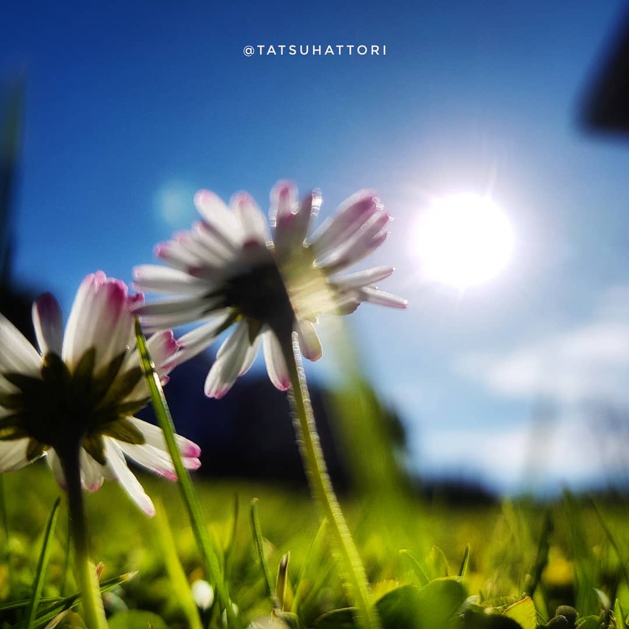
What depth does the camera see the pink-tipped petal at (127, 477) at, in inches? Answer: 3.3
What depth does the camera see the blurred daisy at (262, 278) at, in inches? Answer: 3.3
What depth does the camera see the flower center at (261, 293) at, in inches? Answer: 3.3
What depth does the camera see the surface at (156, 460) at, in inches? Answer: 3.3
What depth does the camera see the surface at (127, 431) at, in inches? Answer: 3.3
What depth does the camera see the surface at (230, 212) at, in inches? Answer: 3.2
